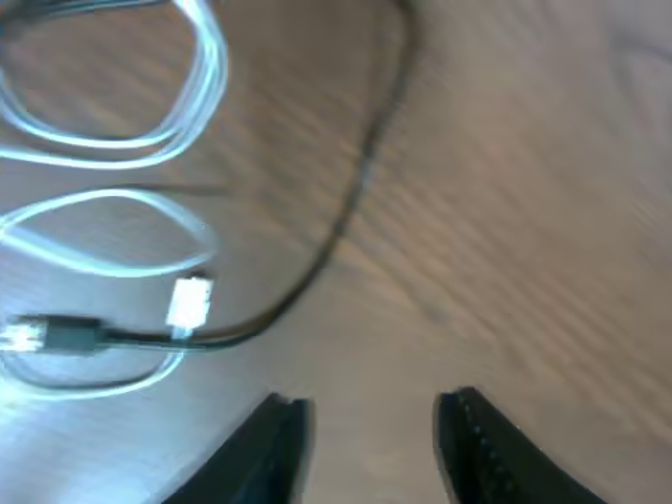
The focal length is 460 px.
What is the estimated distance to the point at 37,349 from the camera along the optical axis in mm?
229

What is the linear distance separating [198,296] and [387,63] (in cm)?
17.1

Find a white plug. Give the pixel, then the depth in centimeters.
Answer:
[192, 307], 25.0 centimeters

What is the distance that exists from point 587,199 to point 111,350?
0.333 m

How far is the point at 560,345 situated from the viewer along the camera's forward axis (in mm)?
345

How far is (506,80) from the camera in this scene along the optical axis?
0.294 m

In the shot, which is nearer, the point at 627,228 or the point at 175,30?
the point at 175,30

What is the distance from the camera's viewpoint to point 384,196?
278mm

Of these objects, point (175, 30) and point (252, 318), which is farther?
point (252, 318)

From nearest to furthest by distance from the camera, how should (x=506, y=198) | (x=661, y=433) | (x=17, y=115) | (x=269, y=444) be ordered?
(x=269, y=444), (x=17, y=115), (x=506, y=198), (x=661, y=433)

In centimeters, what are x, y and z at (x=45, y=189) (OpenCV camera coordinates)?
(-13.6, -2.9, 22.1)

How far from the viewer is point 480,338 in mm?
318

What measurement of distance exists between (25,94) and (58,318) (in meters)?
0.105

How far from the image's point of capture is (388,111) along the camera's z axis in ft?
0.887

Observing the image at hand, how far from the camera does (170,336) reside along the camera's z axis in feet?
0.816

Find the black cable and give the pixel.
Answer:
[321, 262]

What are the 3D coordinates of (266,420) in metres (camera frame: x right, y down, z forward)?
(-0.012, 0.028, 0.078)

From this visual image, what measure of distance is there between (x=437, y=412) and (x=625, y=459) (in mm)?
220

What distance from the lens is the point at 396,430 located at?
305 millimetres
